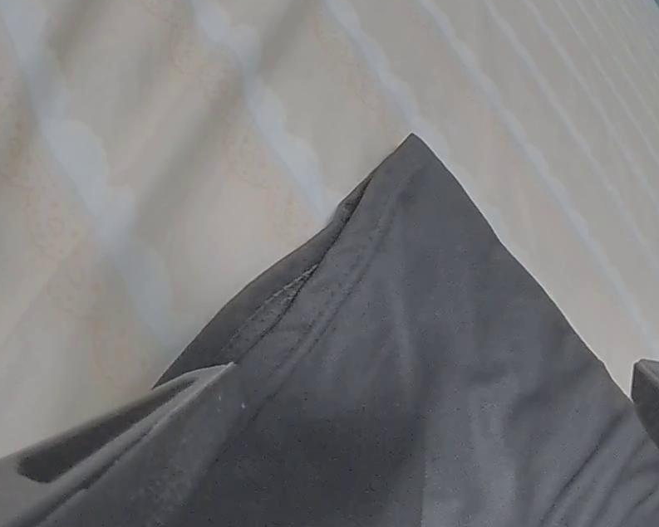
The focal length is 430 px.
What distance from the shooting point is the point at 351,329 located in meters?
0.169

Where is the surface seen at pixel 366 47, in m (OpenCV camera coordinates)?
(0.016, -0.112, 0.208)

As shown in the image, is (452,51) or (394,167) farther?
(452,51)

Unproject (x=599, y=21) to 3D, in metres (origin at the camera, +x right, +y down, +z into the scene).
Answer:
(0.340, -0.303, 0.419)

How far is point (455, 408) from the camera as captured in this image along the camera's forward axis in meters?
0.181

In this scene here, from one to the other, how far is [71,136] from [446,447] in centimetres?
18.3

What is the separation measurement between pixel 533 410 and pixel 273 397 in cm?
13.1

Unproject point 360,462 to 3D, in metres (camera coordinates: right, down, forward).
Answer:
(0.009, 0.074, 0.159)

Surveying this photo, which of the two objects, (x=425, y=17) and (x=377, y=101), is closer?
(x=377, y=101)

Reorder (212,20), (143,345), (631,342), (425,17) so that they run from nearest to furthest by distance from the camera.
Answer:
(143,345)
(212,20)
(425,17)
(631,342)

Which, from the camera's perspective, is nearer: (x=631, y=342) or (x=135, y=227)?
(x=135, y=227)

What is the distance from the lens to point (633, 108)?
0.395 meters

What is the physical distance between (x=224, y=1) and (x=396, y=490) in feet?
0.703

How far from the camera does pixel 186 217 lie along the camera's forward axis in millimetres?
151

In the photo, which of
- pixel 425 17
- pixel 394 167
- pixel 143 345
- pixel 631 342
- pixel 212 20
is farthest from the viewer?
pixel 631 342

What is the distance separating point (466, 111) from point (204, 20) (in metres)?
0.156

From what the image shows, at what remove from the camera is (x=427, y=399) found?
0.580 feet

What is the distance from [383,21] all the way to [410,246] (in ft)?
0.433

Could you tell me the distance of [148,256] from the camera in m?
0.143

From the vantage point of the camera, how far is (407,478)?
0.166 meters

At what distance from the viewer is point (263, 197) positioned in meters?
0.167

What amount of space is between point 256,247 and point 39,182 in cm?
7.7

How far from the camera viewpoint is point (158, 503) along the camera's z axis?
0.261 feet
